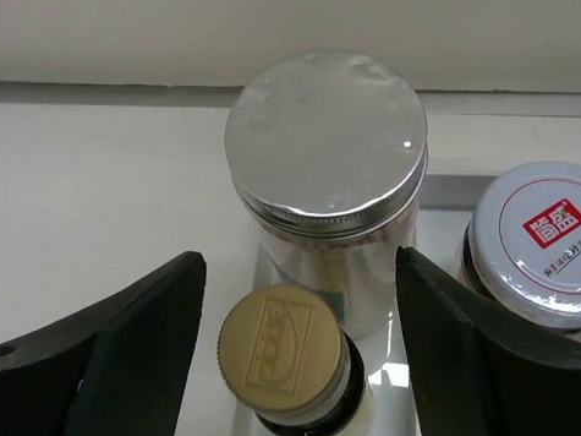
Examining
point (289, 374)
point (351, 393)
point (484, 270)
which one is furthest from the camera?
point (484, 270)

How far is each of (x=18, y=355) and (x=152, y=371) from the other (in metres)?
0.035

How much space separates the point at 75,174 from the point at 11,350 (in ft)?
0.884

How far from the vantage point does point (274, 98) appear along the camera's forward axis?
0.140 meters

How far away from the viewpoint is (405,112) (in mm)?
131

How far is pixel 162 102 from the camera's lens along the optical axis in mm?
349

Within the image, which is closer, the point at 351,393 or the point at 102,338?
the point at 102,338

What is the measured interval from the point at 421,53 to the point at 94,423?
0.948 ft

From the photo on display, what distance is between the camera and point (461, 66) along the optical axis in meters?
0.312

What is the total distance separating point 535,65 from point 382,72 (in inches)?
8.66

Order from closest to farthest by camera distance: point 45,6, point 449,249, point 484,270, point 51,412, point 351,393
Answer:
point 51,412 → point 351,393 → point 484,270 → point 449,249 → point 45,6

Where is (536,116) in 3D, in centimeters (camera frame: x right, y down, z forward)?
(16.0, -6.6, 30.2)

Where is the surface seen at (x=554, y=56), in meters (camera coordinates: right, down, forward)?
(0.169, -0.103, 0.295)

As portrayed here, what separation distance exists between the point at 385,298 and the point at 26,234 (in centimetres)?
23.2

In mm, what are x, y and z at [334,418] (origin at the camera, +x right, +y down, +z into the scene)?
(13, 57, 140)

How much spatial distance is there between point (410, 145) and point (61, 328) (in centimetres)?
9.1

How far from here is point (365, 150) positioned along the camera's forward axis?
12.8cm

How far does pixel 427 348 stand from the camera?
0.354 feet

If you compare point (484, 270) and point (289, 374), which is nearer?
point (289, 374)

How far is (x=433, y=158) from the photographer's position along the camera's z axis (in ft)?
0.972

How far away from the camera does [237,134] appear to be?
137 mm

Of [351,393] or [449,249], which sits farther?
[449,249]

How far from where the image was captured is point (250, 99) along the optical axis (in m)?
0.141
